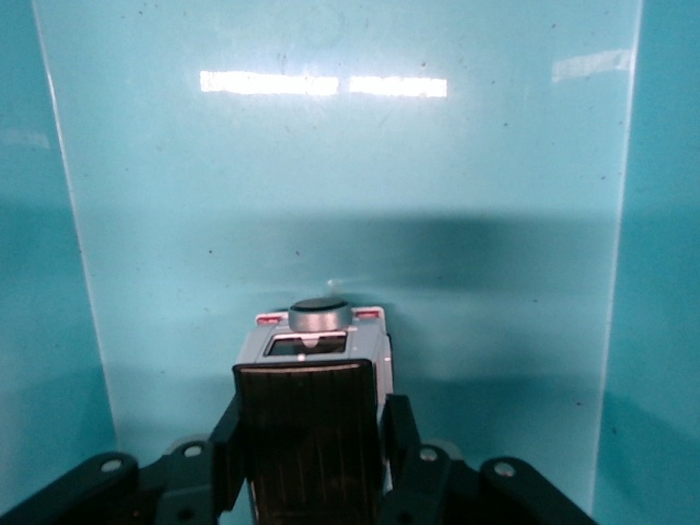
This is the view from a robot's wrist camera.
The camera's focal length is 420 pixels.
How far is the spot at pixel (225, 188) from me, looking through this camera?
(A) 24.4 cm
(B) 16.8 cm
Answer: B
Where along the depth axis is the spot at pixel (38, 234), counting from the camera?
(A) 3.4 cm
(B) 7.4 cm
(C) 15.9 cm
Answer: C
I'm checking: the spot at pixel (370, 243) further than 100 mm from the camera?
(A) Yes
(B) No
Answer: A
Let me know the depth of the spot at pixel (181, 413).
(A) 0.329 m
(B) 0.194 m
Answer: B
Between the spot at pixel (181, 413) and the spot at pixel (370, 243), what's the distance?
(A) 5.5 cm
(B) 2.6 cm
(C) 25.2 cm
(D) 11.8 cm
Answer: D
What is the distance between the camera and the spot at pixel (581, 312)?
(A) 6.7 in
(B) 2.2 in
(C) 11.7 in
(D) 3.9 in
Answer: A
